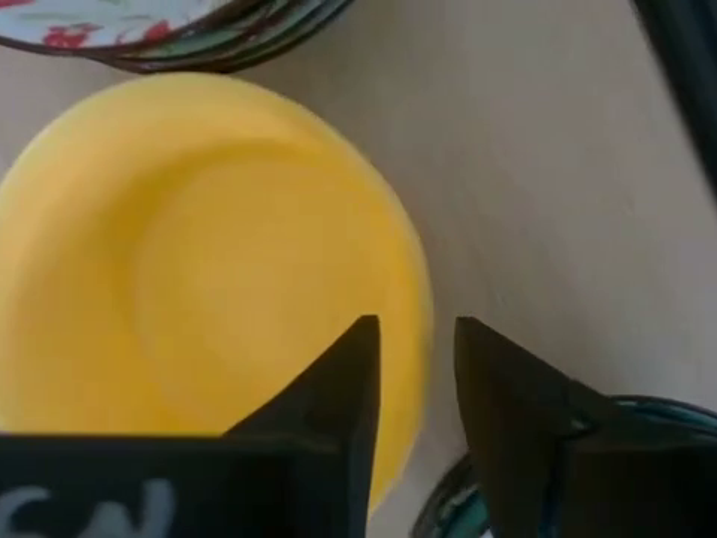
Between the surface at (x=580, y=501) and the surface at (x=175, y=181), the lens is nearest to the surface at (x=580, y=501).
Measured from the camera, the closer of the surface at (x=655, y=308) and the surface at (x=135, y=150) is the surface at (x=135, y=150).
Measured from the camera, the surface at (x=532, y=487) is 6.7 centimetres away.
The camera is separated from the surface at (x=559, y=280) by 16.1 centimetres.
